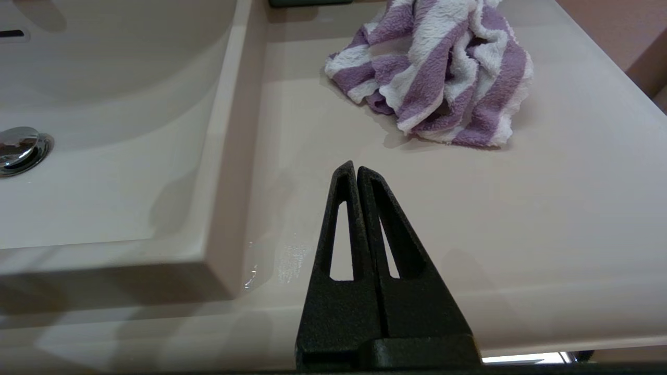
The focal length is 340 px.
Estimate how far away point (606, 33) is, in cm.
50.9
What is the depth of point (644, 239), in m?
0.215
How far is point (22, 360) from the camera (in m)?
0.202
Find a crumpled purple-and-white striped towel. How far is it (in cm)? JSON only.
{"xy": [437, 78], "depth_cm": 24.1}
